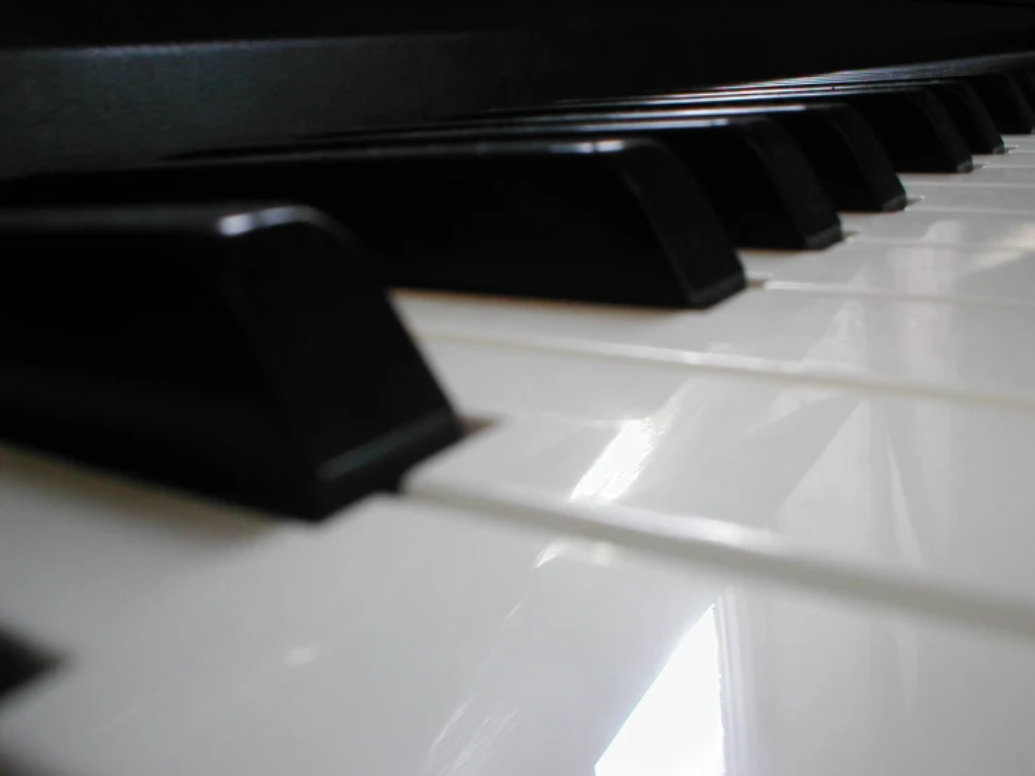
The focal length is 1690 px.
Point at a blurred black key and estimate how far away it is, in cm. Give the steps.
Pixel: (483, 213)
Edges: (7, 191), (730, 247)
Size in the image = √((730 - 7)² + (247 - 191)²) = 725 px
Real size ≈ 6.5 cm
Distance from the camera = focal length × real size / size in the image = 1690 × 6.5 / 725 = 15.2 cm
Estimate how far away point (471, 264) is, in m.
0.155
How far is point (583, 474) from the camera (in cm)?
10.8
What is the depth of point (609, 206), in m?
0.145
